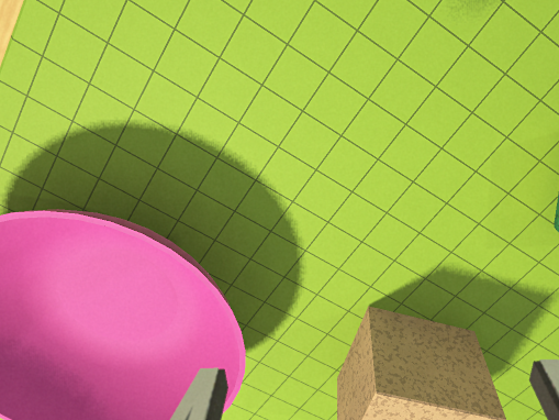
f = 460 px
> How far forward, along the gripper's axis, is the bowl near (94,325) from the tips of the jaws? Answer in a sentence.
For the fingertips to be even with the bowl near (94,325), the arm must advance 12.6 cm.
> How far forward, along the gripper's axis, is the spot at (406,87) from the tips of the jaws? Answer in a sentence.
For the fingertips to be even with the spot at (406,87), the arm must advance 12.6 cm.
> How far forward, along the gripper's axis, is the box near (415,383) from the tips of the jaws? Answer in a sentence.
For the fingertips to be even with the box near (415,383), the arm must advance 7.8 cm.
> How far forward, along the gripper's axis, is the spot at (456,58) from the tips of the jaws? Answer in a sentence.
For the fingertips to be even with the spot at (456,58), the arm must advance 12.6 cm.
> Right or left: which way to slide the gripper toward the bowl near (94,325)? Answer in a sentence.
With the gripper as reference, the bowl near (94,325) sits to the left.
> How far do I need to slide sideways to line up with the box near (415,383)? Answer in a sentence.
Laterally, the box near (415,383) lies away from the gripper tips by 3.1 cm right.
